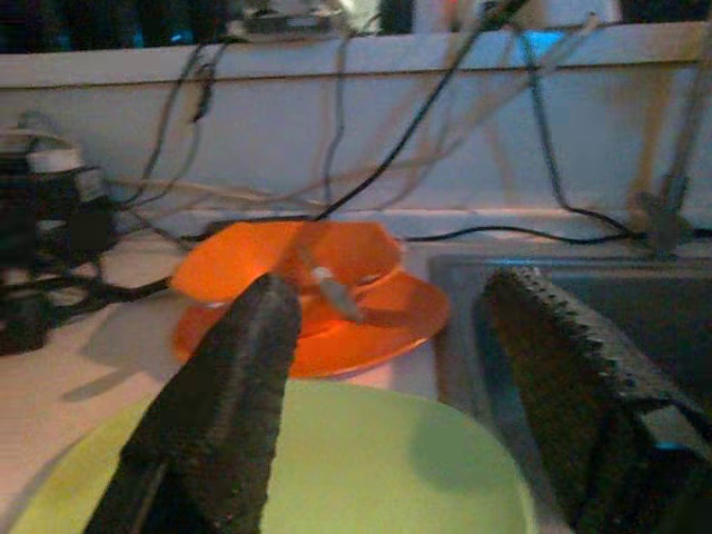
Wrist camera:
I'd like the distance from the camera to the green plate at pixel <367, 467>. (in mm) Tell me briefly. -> 236 mm, roughly.
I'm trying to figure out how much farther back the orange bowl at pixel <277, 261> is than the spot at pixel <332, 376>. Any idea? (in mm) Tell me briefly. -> About 119 mm.
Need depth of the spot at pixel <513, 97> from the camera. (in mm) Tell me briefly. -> It's roughly 493 mm from the lens.
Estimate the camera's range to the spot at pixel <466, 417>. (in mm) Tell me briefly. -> Approximately 254 mm.
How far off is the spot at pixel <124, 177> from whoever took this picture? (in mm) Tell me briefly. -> I'd estimate 575 mm.
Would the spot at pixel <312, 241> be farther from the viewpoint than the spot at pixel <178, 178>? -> No
